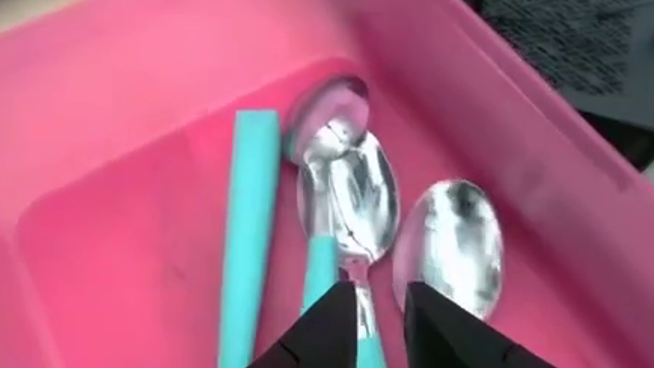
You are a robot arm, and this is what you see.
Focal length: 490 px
(1) Distance, the spot at pixel (160, 201) to the red tray at (29, 159)? Roughly is fine.
Solution: Approximately 5cm.
(2) how far away is the red tray at (29, 159) from the camera in this shot
Roughly is fine.
Solution: Approximately 19cm.
(3) Between the spot at pixel (452, 33) and the spot at pixel (232, 141), how far is it? Roughly is fine.
Solution: Approximately 10cm.
(4) Estimate depth: the spot at pixel (166, 141). Roughly is fine.
Solution: Approximately 22cm.
(5) Work out how far the spot at pixel (380, 128) is from the camera's viewpoint. Roughly is fine.
Solution: Approximately 21cm.
(6) dist the spot at pixel (332, 27) to the spot at pixel (288, 233)? Roughly is fine.
Solution: Approximately 10cm.
